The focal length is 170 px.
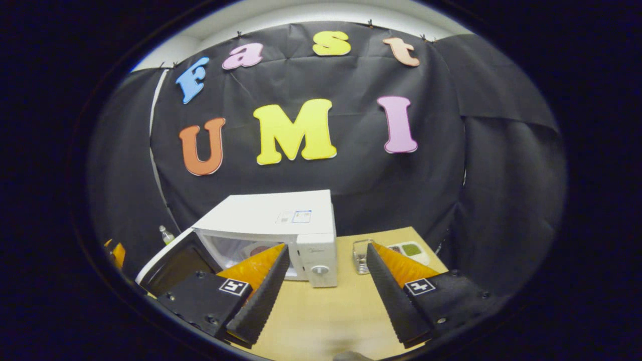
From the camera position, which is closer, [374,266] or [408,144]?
[374,266]

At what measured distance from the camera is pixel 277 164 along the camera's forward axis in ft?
2.27

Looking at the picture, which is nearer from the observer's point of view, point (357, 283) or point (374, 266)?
point (374, 266)

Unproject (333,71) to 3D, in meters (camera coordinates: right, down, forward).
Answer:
(0.051, -0.583, 0.559)

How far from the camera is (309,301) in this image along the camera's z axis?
347 millimetres

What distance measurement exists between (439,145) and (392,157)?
29.2 cm

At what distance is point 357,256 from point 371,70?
0.89 m

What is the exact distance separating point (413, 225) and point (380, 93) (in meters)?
0.80

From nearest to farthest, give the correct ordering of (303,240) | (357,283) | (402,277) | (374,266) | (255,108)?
1. (402,277)
2. (374,266)
3. (303,240)
4. (357,283)
5. (255,108)

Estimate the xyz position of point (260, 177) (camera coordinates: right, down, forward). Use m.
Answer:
(-0.287, -0.040, 0.705)

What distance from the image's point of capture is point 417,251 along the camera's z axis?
1.533 ft

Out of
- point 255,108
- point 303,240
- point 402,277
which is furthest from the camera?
point 255,108

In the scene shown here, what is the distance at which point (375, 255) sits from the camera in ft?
0.37

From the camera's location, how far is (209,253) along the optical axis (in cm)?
36.1

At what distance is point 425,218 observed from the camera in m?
0.77

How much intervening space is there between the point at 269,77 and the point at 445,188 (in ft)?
3.66

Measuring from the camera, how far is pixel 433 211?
0.76 meters

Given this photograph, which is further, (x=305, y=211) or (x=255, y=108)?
(x=255, y=108)

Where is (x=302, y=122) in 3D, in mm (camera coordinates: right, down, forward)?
(-83, -307, 642)

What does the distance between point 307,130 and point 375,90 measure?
15.14 inches

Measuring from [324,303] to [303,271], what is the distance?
0.431 ft

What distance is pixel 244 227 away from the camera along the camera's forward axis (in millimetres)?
359

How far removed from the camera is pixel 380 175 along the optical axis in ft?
2.29
